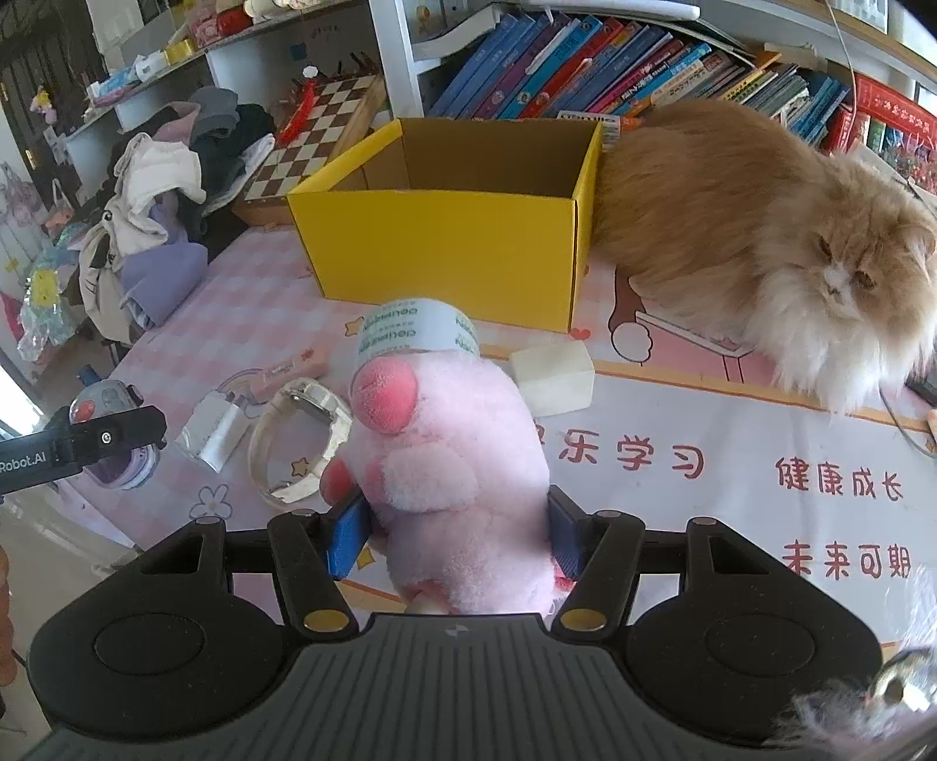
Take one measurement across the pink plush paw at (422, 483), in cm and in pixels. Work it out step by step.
Physical size ≈ 1.9 cm
Opposite edges: (416, 444), (428, 512)
Apparent size = √((428 - 416)² + (512 - 444)²) = 69 px
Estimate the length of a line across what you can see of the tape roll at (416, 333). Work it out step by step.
Physical size ≈ 7.0 cm
Opposite edges: (359, 335), (473, 324)
Apparent size = √((473 - 359)² + (335 - 324)²) = 115 px
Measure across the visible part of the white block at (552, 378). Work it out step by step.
Physical size ≈ 4.8 cm
Opposite edges: (545, 344), (561, 413)
Apparent size = √((561 - 545)² + (413 - 344)²) = 71 px
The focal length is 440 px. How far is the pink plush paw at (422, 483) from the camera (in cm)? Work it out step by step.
Distance = focal length · physical size / apparent size = 440 · 1.9 / 69 = 12.1 cm
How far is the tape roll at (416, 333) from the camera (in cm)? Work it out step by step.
Distance = focal length · physical size / apparent size = 440 · 7.0 / 115 = 26.8 cm
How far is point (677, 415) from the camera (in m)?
0.280
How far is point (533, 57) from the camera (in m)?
0.485
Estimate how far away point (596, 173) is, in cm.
35.8
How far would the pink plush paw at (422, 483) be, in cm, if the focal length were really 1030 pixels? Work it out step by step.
Distance = focal length · physical size / apparent size = 1030 · 1.9 / 69 = 28.4 cm
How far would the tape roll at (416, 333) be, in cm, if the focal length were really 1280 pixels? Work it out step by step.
Distance = focal length · physical size / apparent size = 1280 · 7.0 / 115 = 77.9 cm
